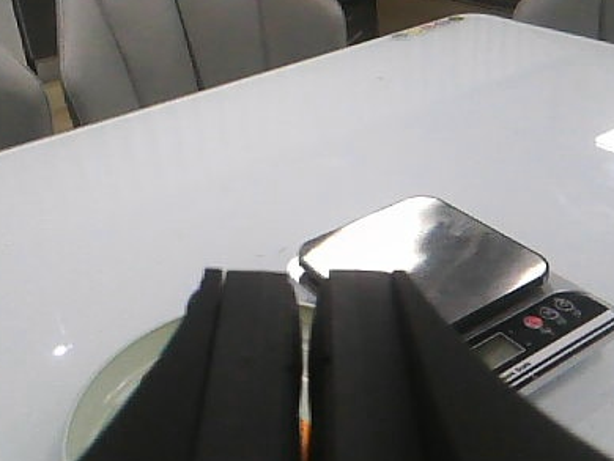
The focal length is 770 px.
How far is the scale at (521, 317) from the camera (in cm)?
54.2
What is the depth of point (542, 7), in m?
1.15
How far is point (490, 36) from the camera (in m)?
1.10
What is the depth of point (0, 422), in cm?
49.6
